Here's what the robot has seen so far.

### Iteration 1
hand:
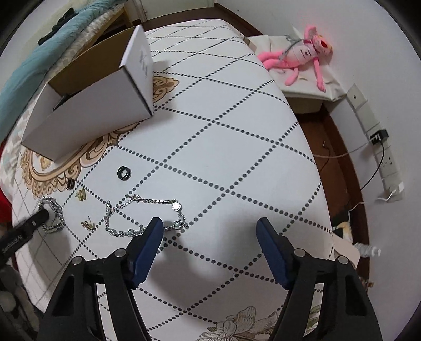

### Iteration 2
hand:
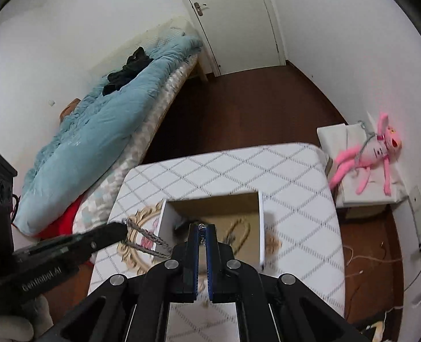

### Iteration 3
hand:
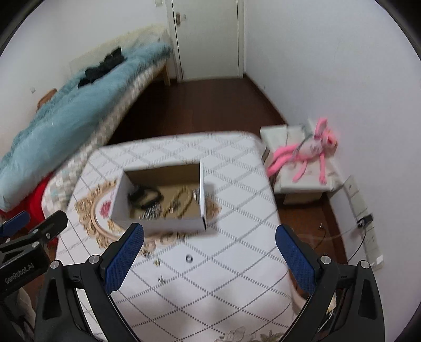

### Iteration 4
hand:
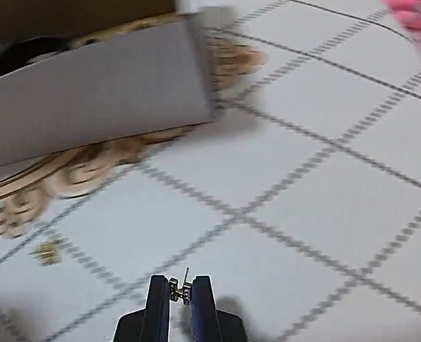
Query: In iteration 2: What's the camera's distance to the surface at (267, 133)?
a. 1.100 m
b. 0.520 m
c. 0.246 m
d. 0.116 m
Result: a. 1.100 m
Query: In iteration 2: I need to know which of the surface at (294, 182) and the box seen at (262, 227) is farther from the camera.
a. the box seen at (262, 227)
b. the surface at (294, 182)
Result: b. the surface at (294, 182)
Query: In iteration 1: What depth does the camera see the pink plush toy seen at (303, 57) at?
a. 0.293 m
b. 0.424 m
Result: b. 0.424 m
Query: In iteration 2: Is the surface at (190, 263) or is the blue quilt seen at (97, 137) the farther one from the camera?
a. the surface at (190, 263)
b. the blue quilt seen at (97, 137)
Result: b. the blue quilt seen at (97, 137)
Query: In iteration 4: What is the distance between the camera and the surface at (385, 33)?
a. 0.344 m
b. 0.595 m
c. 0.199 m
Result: c. 0.199 m
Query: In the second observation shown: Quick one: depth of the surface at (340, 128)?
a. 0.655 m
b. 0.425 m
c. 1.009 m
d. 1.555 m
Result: a. 0.655 m
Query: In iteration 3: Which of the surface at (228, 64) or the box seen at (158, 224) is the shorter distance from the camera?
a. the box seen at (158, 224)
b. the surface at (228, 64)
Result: a. the box seen at (158, 224)
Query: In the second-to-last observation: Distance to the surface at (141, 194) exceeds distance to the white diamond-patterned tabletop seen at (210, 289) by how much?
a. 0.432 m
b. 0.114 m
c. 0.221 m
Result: b. 0.114 m
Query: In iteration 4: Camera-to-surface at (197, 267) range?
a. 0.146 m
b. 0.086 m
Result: a. 0.146 m
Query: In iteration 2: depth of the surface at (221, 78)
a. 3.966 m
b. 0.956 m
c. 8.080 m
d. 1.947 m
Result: d. 1.947 m
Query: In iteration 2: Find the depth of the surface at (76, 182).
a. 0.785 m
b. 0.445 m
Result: b. 0.445 m
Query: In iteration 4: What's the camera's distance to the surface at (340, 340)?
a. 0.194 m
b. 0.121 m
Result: b. 0.121 m
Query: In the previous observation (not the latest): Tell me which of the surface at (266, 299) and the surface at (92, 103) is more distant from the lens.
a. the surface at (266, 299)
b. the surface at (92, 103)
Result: b. the surface at (92, 103)
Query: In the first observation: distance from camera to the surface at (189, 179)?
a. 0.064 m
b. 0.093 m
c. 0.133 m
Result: c. 0.133 m
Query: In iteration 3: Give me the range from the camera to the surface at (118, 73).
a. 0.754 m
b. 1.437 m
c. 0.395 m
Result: a. 0.754 m
